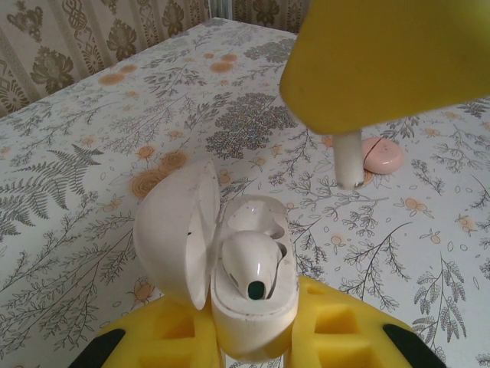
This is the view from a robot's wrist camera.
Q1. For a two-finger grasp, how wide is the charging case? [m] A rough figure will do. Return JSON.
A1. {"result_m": 0.04}

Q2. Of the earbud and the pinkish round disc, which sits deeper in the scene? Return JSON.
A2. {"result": "pinkish round disc"}

